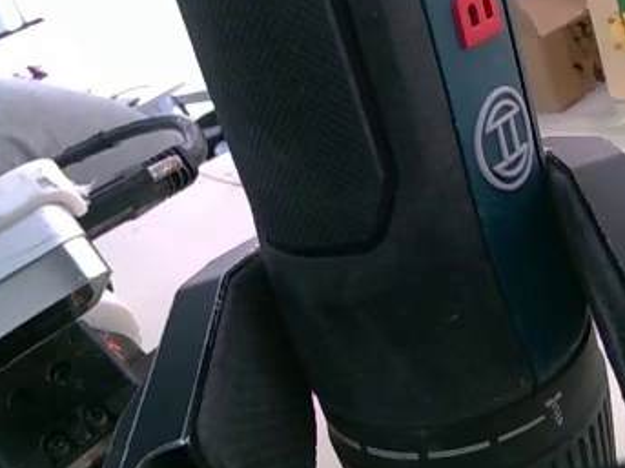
[request] Where along the depth axis is the electric screwdriver located at (x=379, y=113), counting from the camera in centimeters? Just the number.
[reply] 6.5
[request] the camera and the spot at pixel (x=350, y=4) less than 14 cm apart? (yes/no)
[reply] Yes.
[request] Distance from camera to the spot at pixel (x=602, y=90): does it exceed 30 cm? (yes/no)
[reply] Yes.
[request] please estimate depth for the spot at pixel (x=124, y=434)
(Unit: centimeters) Just the number.
[reply] 6.8
[request] How far from the camera would you say the spot at pixel (x=531, y=447) is in centimeters? Just the number.
[reply] 8.0
